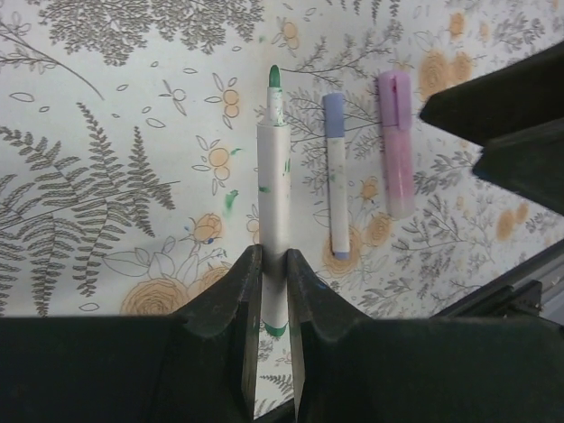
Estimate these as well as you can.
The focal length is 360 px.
Pixel 212,121 nearer to the lens than pixel 371,251?
A: No
B: Yes
B: Yes
how far between pixel 498,44 and pixel 212,121
A: 0.226 m
B: 0.629 m
C: 0.318 m
D: 0.447 m
C: 0.318 m
Which sits further from the lens, pixel 23,109 or pixel 498,44?
A: pixel 498,44
B: pixel 23,109
A: pixel 498,44
What depth does the camera see pixel 107,80 at?
A: 0.085 m
B: 0.747 m
C: 0.362 m
D: 0.175 m
D: 0.175 m
Pixel 23,109 and pixel 221,124: distance?
A: 0.763 m
B: 0.194 m
C: 0.385 m
D: 0.098 m
D: 0.098 m
Guess how far pixel 236,249 is from the lens.
A: 0.231 m
B: 0.155 m
A: 0.231 m
For this image, determine the depth of pixel 221,124.
A: 0.211 m
B: 0.023 m
C: 0.049 m
D: 0.101 m
A: 0.211 m
distance from pixel 236,249 to pixel 371,251?
A: 0.127 m
B: 0.186 m
A: 0.127 m
